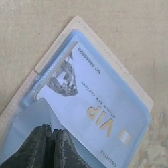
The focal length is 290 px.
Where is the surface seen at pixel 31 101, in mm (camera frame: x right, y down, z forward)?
(-34, 11, 181)

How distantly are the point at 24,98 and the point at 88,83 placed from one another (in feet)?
0.158

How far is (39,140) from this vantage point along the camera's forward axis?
117mm

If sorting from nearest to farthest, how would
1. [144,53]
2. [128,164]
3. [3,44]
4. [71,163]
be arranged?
[71,163] → [3,44] → [128,164] → [144,53]

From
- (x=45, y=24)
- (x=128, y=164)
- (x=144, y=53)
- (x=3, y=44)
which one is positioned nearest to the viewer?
(x=3, y=44)

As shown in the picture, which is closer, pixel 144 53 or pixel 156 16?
pixel 144 53

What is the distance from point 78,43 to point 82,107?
4.6 centimetres

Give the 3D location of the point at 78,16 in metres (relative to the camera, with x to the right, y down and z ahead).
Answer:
(-0.004, -0.052, 0.223)

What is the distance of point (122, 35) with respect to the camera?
25.3 centimetres

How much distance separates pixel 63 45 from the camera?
0.204 m

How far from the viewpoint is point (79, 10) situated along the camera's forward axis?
0.224m

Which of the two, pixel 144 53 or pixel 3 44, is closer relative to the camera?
pixel 3 44

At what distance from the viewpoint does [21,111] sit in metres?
0.180

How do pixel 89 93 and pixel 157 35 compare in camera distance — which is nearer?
pixel 89 93

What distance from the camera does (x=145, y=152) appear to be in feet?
0.822

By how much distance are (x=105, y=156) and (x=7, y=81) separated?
8.7 centimetres

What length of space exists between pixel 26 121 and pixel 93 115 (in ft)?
0.167

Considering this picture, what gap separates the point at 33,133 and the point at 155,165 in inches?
6.34

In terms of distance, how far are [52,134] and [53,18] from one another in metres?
0.102

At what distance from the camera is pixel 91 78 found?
0.209 meters

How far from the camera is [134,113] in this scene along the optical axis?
0.233 metres

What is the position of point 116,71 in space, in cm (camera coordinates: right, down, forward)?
(2.5, -1.0, 22.7)

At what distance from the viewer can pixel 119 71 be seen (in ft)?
0.794
